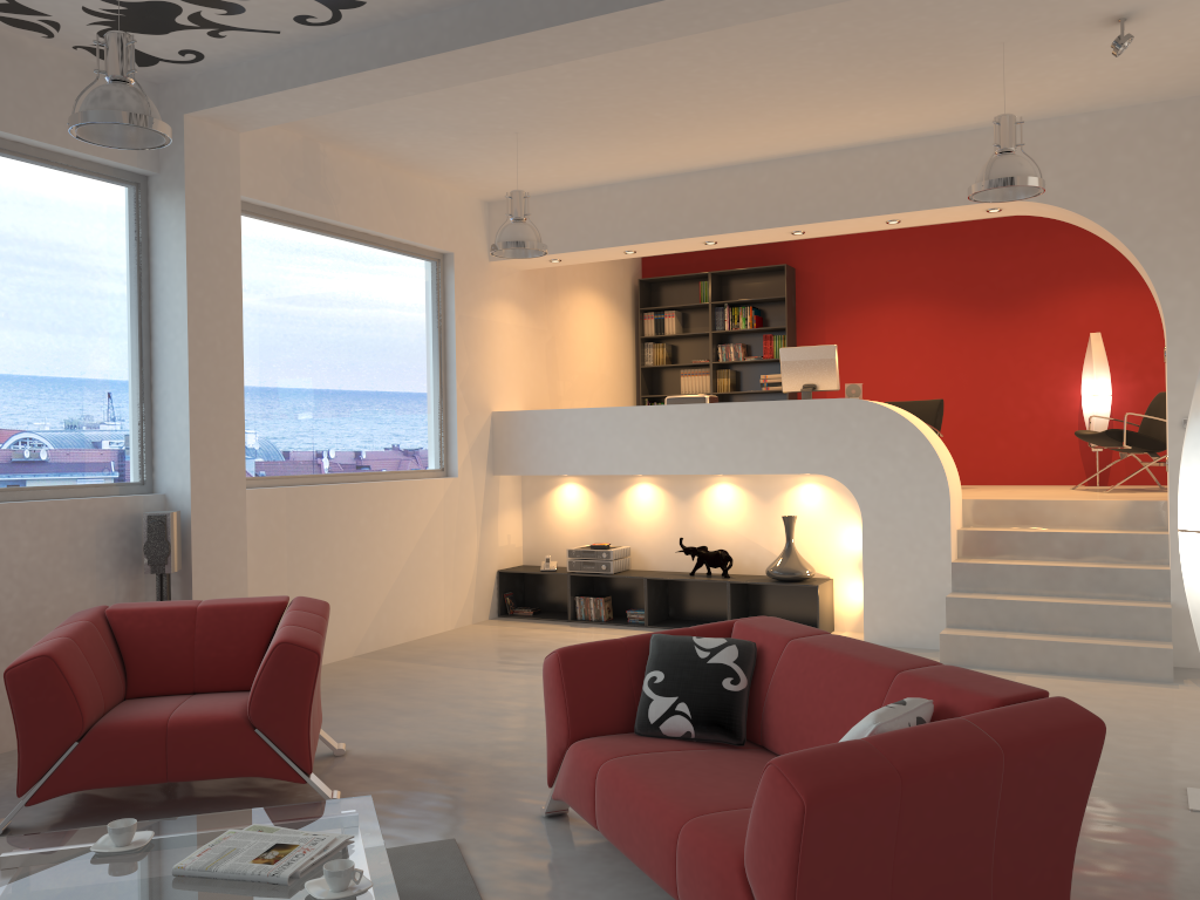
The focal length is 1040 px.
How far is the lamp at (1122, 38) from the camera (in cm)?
517.5
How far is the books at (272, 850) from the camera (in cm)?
287.1
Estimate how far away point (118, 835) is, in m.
2.950
